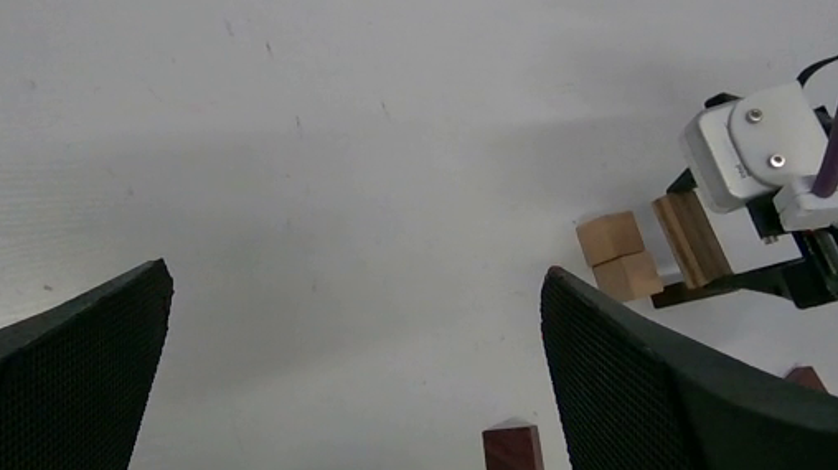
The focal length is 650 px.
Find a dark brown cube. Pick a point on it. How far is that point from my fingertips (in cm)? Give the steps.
Where the fingertips would meet: at (351, 275), depth ≈ 14.9 cm
Dark brown cube: at (513, 449), depth ≈ 38.8 cm
Ahead = object depth - fingertip depth = 38.8 - 14.9 = 23.9 cm
Right of the fingertips ≈ 8.8 cm
Down from the fingertips ≈ 13.4 cm
Straight-line distance = √(ahead² + right² + down²) = √(23.9² + 8.8² + 13.4²) = 28.8 cm
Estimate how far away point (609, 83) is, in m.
0.537
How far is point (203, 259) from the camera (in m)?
0.363
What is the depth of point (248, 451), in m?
0.338
